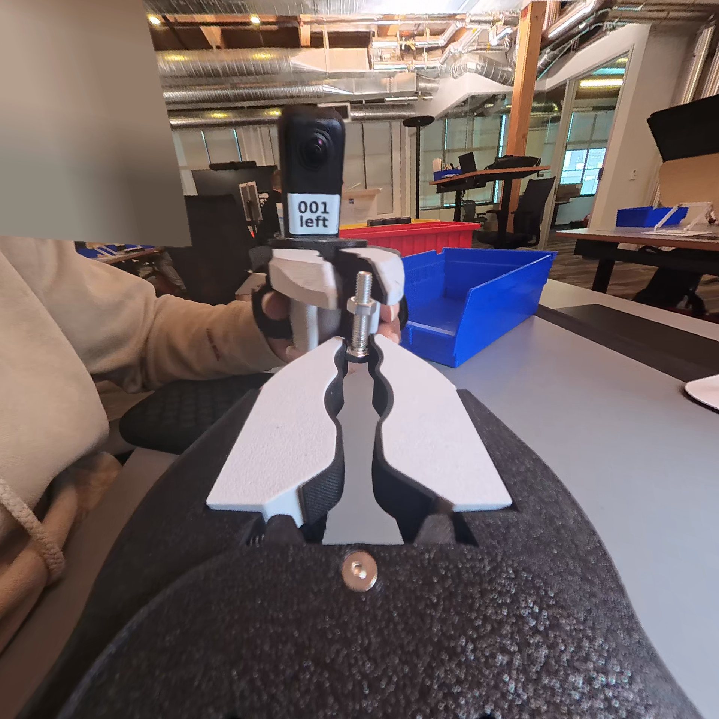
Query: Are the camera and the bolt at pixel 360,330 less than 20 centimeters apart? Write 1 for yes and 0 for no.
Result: 1
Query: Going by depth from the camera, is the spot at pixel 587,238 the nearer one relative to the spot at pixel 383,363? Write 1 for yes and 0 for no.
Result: 0
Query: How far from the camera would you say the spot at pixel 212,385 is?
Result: Roughly 34.1 centimeters.
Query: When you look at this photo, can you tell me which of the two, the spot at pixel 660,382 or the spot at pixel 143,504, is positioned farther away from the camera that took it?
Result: The spot at pixel 660,382.
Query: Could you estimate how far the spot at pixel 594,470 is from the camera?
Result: Roughly 22.5 centimeters.
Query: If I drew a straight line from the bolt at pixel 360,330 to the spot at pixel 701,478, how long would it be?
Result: Roughly 27.5 centimeters.
